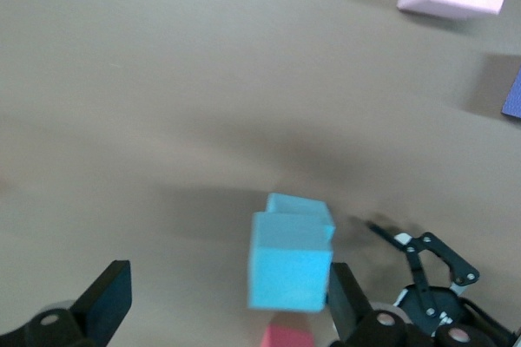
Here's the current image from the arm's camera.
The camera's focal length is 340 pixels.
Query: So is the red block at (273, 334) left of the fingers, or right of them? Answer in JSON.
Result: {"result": "right"}
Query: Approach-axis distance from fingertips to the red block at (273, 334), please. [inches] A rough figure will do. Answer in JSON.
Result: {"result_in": 10}
